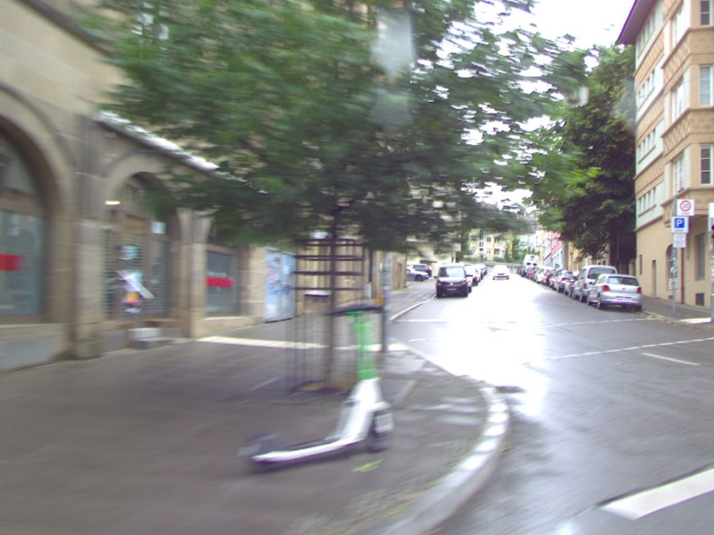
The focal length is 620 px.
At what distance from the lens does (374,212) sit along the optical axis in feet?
24.6

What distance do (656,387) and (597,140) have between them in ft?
115

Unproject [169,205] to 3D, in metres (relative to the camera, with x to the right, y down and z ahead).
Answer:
(-1.91, -0.60, 6.41)

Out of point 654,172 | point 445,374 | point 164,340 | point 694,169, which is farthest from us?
point 654,172

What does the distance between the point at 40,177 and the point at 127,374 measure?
310cm

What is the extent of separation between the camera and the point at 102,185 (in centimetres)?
1002

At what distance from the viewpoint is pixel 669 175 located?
28298mm

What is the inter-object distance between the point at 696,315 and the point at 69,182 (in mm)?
19283

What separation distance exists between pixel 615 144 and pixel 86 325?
124 ft

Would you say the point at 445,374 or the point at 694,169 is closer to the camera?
the point at 445,374

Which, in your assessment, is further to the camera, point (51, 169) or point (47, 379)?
point (51, 169)

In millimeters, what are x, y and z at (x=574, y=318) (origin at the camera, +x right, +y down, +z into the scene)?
(6743, 1528, 19080)

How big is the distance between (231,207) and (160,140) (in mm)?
1040

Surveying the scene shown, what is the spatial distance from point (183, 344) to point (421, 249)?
582 centimetres

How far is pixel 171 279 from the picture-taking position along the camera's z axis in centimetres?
1272

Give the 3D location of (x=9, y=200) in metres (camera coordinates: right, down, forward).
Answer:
(-4.70, -0.86, 8.57)

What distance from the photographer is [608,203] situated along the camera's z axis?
1638 inches

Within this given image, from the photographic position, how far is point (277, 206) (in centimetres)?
697

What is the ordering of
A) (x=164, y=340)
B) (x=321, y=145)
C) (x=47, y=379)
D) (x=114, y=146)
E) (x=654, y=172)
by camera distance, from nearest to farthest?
1. (x=321, y=145)
2. (x=47, y=379)
3. (x=114, y=146)
4. (x=164, y=340)
5. (x=654, y=172)

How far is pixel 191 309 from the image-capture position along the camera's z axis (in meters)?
12.9

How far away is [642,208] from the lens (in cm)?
3765

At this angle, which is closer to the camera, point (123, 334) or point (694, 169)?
point (123, 334)

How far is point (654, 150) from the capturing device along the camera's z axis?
34.5 m
